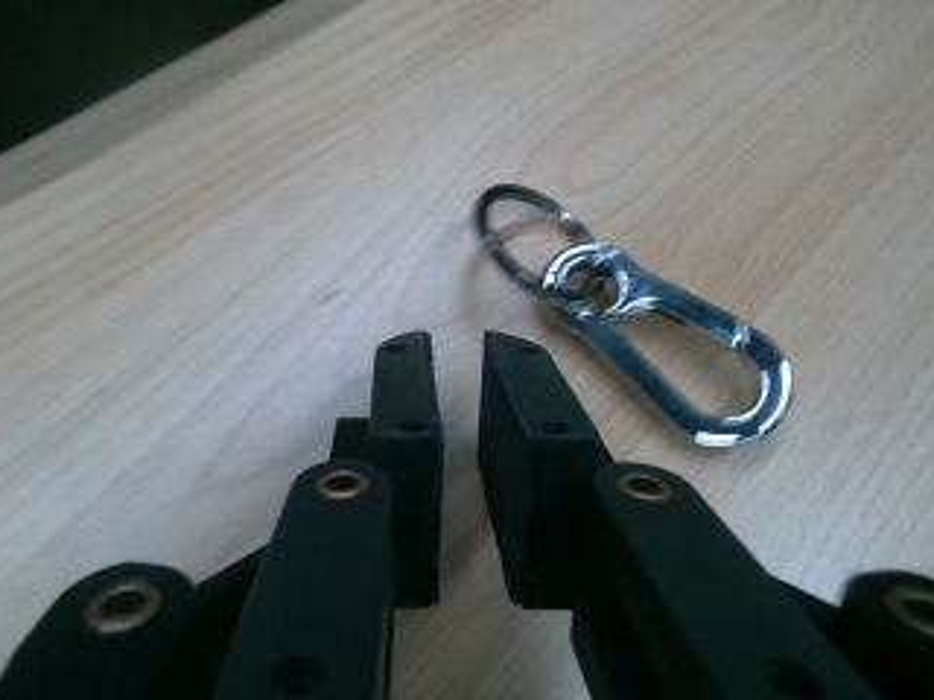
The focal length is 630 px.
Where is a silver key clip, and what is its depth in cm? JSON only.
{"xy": [640, 296], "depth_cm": 11.5}
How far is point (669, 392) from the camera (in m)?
0.11
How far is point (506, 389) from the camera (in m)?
0.08
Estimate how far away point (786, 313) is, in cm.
12.4
